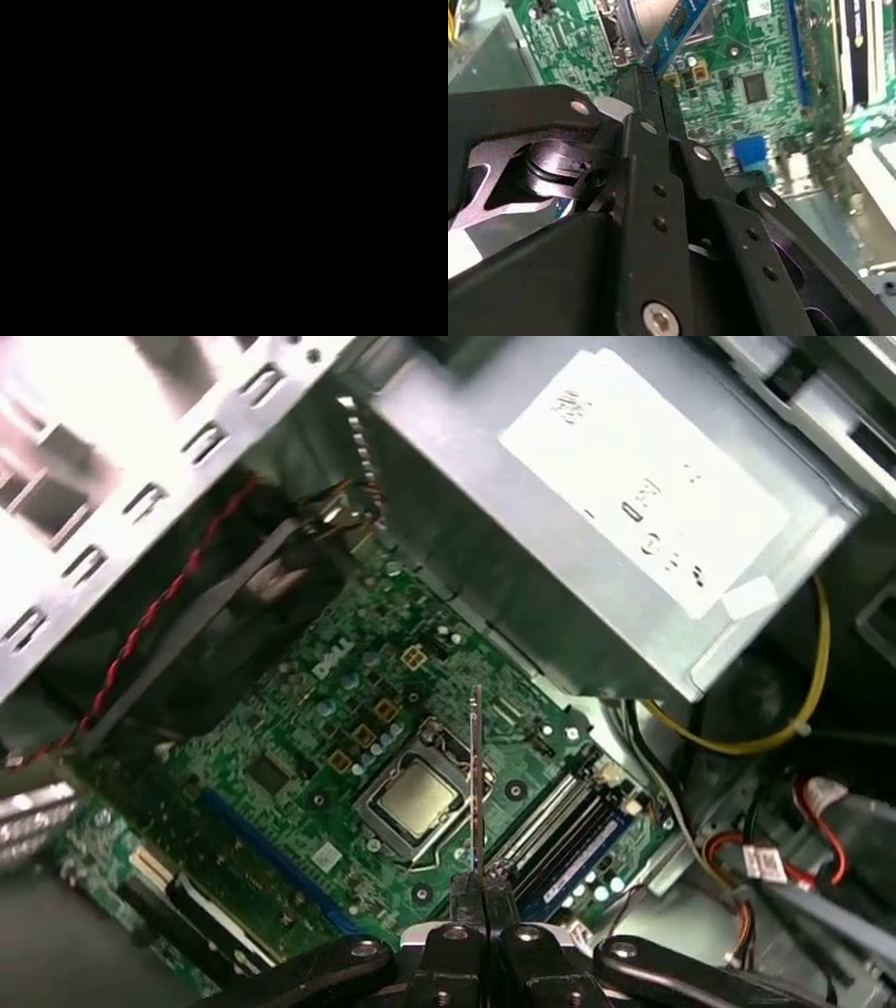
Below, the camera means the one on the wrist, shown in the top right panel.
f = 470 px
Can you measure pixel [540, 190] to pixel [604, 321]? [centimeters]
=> It comes to 5.2 centimeters.
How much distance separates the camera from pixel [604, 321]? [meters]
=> 0.068 meters or so.
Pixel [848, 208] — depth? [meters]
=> Looks like 0.289 meters.
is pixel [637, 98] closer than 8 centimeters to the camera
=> nope
